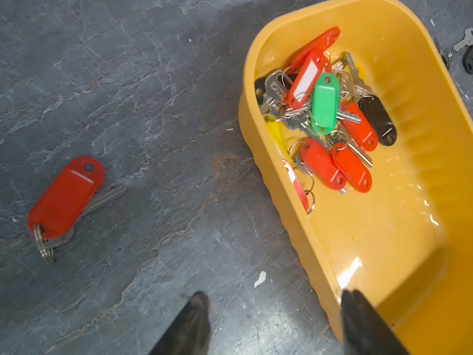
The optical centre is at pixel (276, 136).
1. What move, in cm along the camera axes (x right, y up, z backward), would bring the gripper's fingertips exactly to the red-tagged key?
(-12.5, 1.9, -7.4)
